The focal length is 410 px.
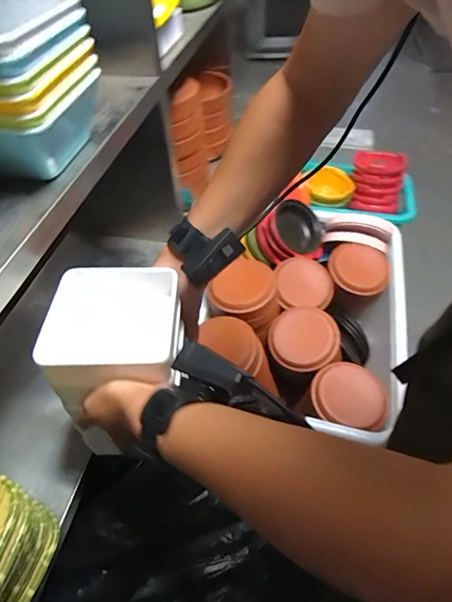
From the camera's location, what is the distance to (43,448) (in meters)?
0.581

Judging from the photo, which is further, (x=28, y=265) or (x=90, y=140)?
(x=90, y=140)

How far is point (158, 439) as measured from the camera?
1.008 ft

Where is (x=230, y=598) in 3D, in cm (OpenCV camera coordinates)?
(0.6, 39.4, 53.6)

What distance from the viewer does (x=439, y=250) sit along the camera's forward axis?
181.8 cm

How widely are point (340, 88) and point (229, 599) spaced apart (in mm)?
628

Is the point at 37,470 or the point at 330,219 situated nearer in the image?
the point at 37,470

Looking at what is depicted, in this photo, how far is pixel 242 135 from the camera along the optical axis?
440mm

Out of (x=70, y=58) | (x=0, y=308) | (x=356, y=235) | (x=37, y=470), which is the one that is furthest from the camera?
(x=356, y=235)

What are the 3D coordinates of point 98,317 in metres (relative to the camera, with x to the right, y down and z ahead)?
(-0.130, 0.017, 0.415)

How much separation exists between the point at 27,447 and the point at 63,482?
8.4 cm

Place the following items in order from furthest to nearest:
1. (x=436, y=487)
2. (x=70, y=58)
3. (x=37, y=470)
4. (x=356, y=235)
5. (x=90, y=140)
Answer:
(x=356, y=235), (x=37, y=470), (x=90, y=140), (x=70, y=58), (x=436, y=487)

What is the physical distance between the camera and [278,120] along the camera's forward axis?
0.419 metres

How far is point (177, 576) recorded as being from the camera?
0.540m

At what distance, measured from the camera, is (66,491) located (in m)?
0.544

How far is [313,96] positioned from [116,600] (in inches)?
25.18

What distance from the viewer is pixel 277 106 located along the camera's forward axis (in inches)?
16.45

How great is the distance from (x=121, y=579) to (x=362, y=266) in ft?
2.960

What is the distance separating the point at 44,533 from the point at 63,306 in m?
0.286

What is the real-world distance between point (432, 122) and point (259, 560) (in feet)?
6.701

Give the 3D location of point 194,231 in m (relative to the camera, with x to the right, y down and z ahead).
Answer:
(-0.036, -0.079, 0.459)

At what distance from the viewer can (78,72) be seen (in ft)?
1.358
